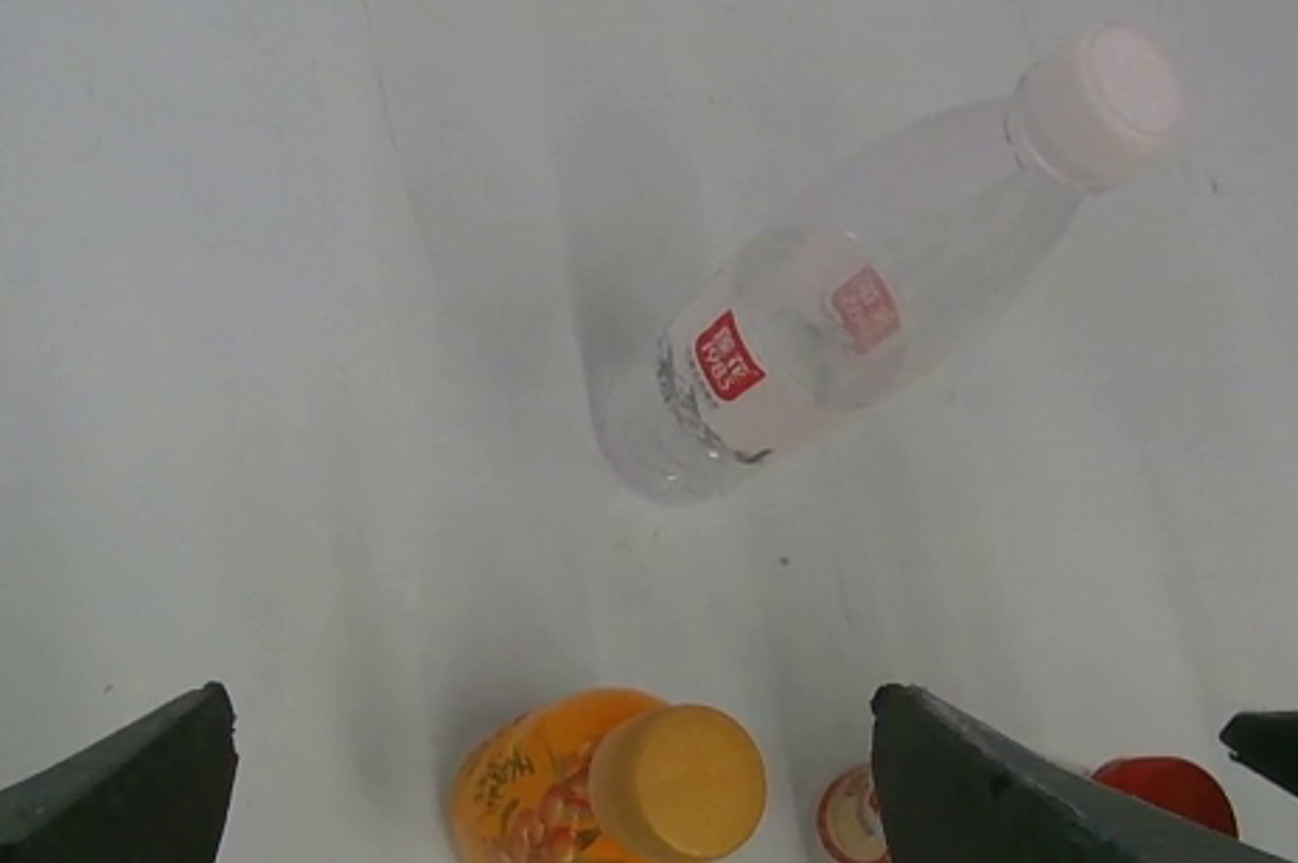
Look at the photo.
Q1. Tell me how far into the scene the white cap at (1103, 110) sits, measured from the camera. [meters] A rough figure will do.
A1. 0.24 m

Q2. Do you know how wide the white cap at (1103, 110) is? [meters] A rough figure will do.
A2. 0.04 m

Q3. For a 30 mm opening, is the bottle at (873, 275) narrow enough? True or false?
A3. False

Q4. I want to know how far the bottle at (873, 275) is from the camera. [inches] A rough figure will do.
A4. 12 in

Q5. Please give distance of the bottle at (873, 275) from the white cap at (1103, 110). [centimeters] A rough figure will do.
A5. 7 cm

